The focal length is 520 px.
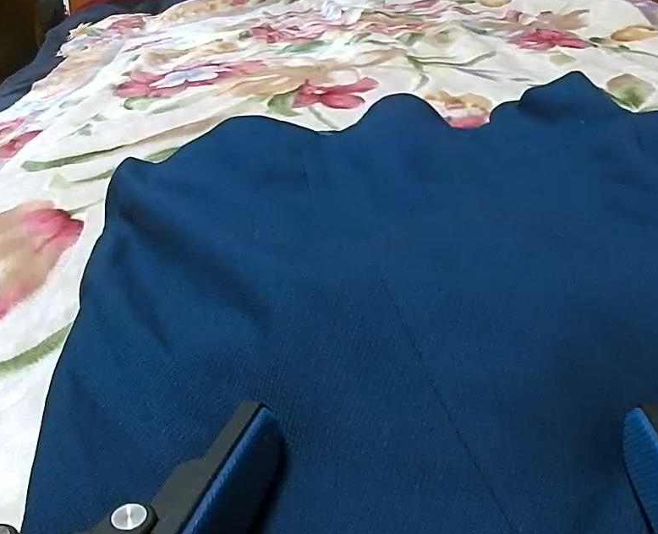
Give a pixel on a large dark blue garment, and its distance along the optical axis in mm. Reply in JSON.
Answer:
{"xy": [463, 285], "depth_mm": 174}

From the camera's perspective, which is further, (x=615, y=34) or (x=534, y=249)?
(x=615, y=34)

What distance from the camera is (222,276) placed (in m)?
0.201

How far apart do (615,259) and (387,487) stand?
120 mm

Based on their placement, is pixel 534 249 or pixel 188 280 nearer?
pixel 534 249

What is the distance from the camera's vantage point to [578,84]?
1.131 feet

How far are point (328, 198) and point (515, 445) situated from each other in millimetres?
160

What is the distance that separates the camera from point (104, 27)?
125.4 centimetres

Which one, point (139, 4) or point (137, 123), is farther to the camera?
point (139, 4)

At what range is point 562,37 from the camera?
64.2cm

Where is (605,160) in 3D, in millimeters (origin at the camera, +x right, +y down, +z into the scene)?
(149, -60, 255)

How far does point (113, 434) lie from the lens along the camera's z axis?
14.2 centimetres

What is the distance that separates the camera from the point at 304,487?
121 mm

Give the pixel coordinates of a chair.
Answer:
[5, 6]

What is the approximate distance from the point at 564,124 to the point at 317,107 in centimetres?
22.9

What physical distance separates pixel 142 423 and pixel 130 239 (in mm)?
130

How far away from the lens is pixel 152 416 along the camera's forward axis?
0.147 metres

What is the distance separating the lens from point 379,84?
51.1 centimetres

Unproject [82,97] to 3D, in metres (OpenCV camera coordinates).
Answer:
(-0.358, -0.232, 0.655)
